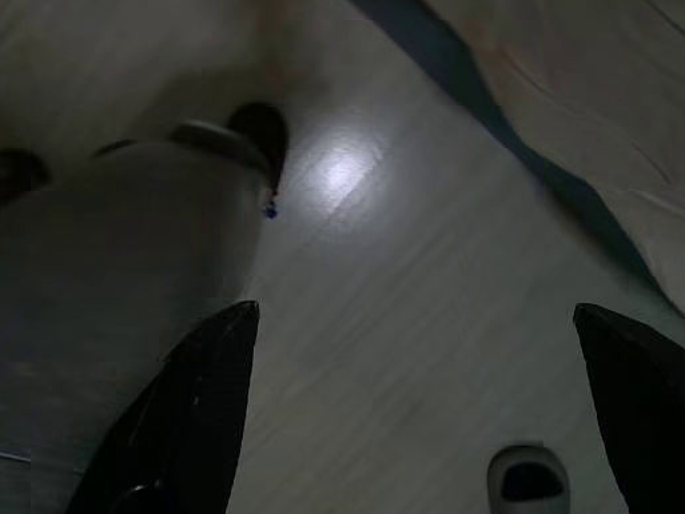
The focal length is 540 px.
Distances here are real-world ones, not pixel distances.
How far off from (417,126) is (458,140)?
51 mm

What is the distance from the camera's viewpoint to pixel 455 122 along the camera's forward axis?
24.15 inches

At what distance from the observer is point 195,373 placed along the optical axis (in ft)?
0.28

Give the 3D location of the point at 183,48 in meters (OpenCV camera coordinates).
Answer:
(-0.167, -0.220, 0.577)

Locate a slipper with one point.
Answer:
(532, 507)

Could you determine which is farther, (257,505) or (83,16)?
(257,505)

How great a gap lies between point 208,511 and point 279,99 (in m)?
0.56

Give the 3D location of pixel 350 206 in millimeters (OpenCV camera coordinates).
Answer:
(10, -59, 632)

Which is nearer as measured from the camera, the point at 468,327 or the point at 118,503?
the point at 118,503

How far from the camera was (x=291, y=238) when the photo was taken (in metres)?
0.64

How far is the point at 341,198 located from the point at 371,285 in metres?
0.11

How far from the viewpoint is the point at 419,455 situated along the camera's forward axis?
27.69 inches

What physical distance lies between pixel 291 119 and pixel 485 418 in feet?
1.47

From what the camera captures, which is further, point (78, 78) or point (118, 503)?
point (78, 78)

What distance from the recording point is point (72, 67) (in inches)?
22.80

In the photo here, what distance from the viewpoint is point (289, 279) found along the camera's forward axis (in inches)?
25.51

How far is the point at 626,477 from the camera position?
88 mm

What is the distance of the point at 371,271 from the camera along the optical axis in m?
0.65
